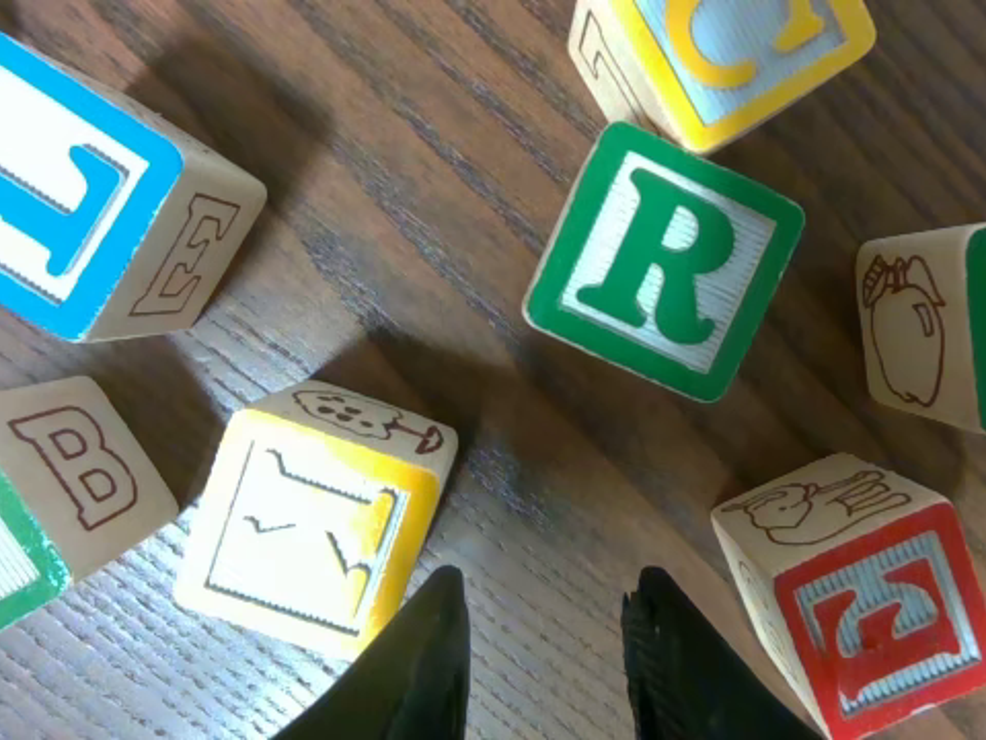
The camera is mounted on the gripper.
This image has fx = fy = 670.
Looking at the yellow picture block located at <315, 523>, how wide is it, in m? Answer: 0.030 m.
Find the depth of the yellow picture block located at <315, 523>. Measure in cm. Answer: 9.1 cm.
